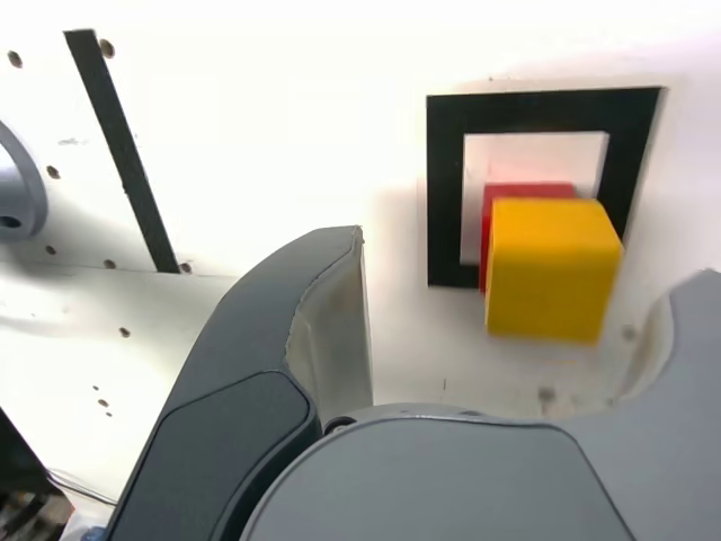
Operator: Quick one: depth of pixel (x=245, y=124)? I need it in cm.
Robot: It's about 23.2 cm away.
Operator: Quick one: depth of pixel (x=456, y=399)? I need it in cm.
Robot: It's about 29.8 cm away.
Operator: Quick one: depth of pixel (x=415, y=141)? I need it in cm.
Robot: It's about 21.4 cm away.
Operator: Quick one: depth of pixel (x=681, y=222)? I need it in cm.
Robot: It's about 20.2 cm away.
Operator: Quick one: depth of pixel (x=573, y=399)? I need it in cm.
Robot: It's about 27.2 cm away.
